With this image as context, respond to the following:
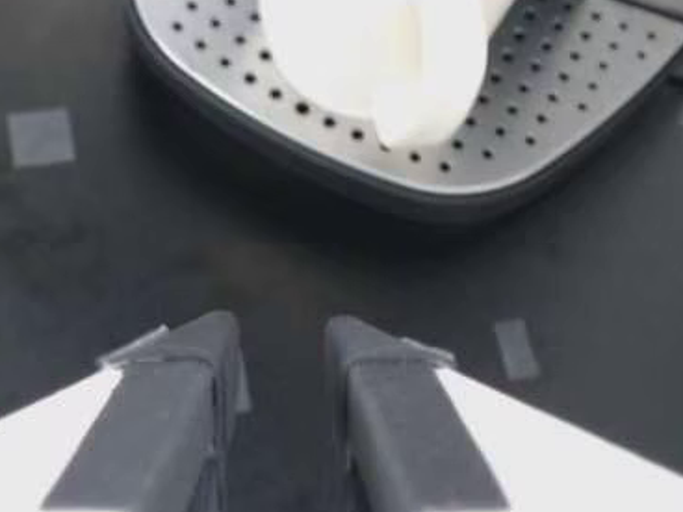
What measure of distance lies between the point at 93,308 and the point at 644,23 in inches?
7.60

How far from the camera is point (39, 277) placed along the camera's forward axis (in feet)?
1.157

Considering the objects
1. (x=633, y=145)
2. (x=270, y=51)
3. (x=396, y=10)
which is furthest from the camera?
(x=633, y=145)

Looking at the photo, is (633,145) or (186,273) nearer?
(186,273)

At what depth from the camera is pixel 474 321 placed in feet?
1.209

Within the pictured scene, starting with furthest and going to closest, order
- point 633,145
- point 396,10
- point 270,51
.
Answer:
point 633,145, point 270,51, point 396,10

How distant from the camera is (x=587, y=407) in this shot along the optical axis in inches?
14.25

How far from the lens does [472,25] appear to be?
11.03 inches

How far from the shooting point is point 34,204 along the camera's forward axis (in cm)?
36.2

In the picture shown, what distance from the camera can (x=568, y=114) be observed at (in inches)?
14.35

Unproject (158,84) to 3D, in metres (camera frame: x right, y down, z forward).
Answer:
(-0.059, -0.056, 0.386)

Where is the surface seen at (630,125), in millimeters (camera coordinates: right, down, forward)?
(97, -44, 407)

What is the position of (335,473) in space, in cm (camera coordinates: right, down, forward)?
(-0.2, 6.4, 34.1)

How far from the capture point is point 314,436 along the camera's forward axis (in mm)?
346

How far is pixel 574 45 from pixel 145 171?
13.9 centimetres

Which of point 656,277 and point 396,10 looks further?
point 656,277

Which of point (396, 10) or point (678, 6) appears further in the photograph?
point (678, 6)

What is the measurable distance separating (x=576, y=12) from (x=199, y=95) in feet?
0.401

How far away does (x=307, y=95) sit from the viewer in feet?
1.154

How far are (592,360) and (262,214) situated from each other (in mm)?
112

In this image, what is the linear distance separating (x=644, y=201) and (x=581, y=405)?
76 mm

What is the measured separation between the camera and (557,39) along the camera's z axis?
37.5 centimetres

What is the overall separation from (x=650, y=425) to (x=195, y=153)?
0.165 meters
